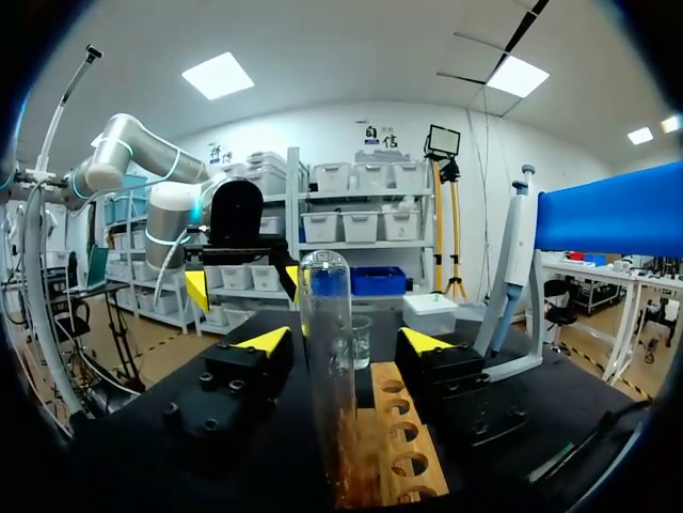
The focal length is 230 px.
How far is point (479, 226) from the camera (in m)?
2.223
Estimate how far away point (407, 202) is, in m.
1.589
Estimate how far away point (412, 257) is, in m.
2.273
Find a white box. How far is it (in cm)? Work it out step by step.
Pixel: (359, 223)
Edges: (344, 227), (377, 227)
Size in the image = 377 - 344 = 33 px
Real size ≈ 25.2 cm
Depth = focal length · real size / size in the image = 230 · 25.2 / 33 = 175.6 cm
